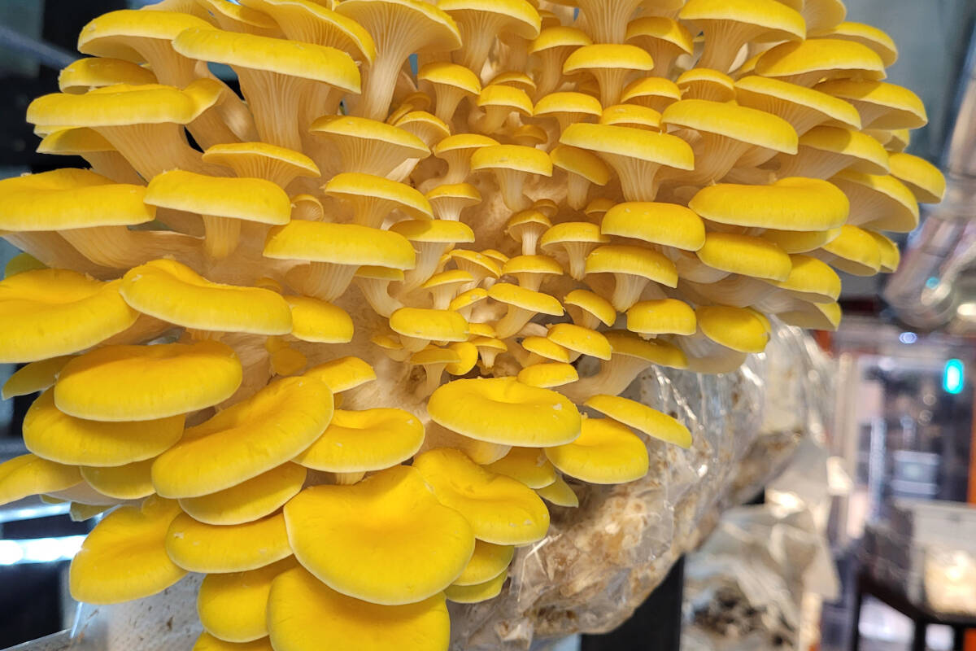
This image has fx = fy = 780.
Query: Estimate the real-world distance between the yellow oyster mushroom at (380,538) and the mushroom cap at (125,106). Give it in centimetres.
Result: About 13 cm.
Query: Compute the depth of the yellow oyster mushroom at (380,538) in camera coordinates. Give it in centimetres.
Result: About 21 cm.
Query: Can you tell how far the mushroom cap at (125,106) is from the camera? Give it in centimetres.
Result: About 20 cm.
Query: What's the camera depth reading for pixel (534,426)? Give it in centimetres.
Result: About 22 cm.
Query: Tell me if pixel (134,535) is beyond 49 cm from the camera.
Result: No.
